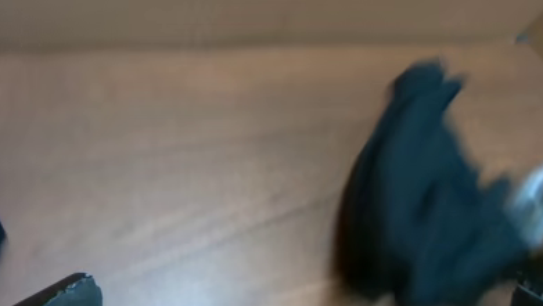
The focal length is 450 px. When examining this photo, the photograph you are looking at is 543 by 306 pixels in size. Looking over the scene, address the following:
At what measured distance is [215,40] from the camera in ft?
2.222

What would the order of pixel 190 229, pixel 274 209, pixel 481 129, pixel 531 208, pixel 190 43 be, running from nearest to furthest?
1. pixel 531 208
2. pixel 190 229
3. pixel 274 209
4. pixel 190 43
5. pixel 481 129

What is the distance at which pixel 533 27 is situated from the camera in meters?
1.012

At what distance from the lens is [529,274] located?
312 millimetres

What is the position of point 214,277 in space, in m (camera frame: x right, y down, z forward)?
(-0.062, 0.136, 0.503)

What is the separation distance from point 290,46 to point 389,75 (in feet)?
0.621

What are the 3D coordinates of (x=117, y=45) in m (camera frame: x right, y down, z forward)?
(-0.206, -0.146, 0.619)

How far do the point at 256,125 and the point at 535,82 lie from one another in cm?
68.5

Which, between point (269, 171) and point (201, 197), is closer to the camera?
point (201, 197)

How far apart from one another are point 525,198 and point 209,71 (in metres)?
0.468

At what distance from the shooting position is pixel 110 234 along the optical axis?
49.4 centimetres

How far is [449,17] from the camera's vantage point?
846 mm

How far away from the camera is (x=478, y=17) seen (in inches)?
34.86

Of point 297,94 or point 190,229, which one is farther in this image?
point 297,94

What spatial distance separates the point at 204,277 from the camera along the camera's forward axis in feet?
1.641

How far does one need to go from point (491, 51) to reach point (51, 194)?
883 mm

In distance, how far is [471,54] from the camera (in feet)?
2.991

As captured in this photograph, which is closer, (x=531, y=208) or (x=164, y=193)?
(x=531, y=208)

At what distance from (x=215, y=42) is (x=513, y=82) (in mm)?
639

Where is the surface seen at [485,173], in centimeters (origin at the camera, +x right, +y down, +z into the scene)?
(36.1, 3.5, 73.2)

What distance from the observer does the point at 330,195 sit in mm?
609

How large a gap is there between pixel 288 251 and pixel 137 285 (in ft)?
0.571

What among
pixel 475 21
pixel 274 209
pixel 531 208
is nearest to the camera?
pixel 531 208
